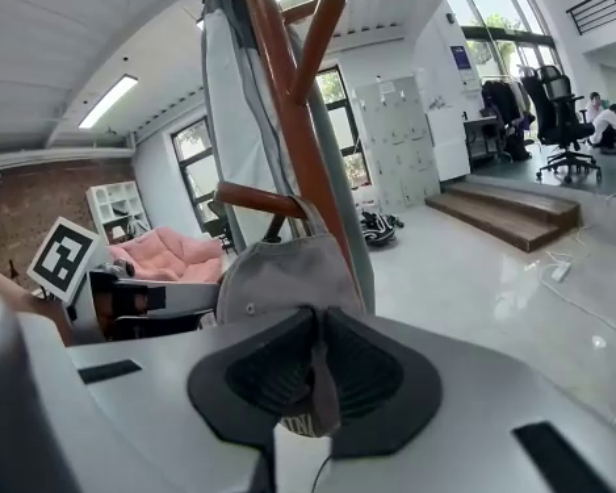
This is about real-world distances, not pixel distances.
The distance of the spot at (350,78) from the spot at (430,226) is about 2.6m.
The picture puts the spot at (350,78) at a depth of 2.4m.
The spot at (430,226) is at a depth of 1.9m.
